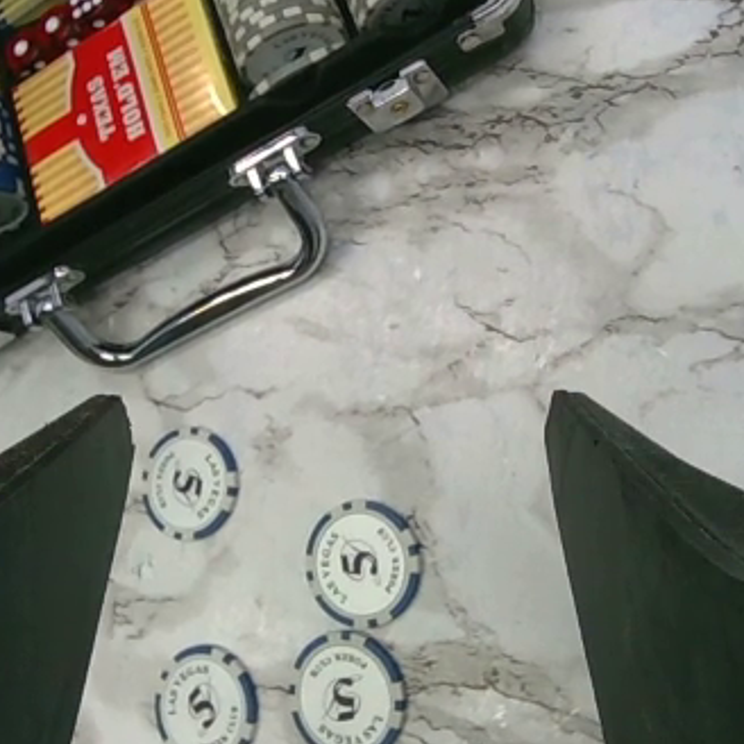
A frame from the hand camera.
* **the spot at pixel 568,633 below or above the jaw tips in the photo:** below
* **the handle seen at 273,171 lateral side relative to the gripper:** left
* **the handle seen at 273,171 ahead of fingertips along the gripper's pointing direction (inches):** 6
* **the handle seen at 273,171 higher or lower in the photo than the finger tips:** higher
